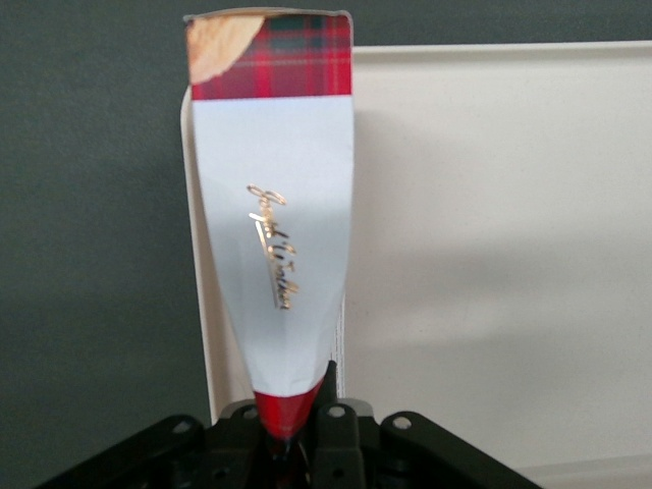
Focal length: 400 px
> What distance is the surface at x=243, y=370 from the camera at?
8.9 inches.
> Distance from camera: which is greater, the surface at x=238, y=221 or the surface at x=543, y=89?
The surface at x=543, y=89.
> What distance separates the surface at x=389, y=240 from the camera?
8.6 inches.
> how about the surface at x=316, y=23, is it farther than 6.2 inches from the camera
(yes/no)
No.
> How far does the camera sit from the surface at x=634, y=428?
10.2 inches.
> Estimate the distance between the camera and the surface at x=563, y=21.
8.1 inches.
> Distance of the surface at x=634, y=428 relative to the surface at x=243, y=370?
10.1 inches.
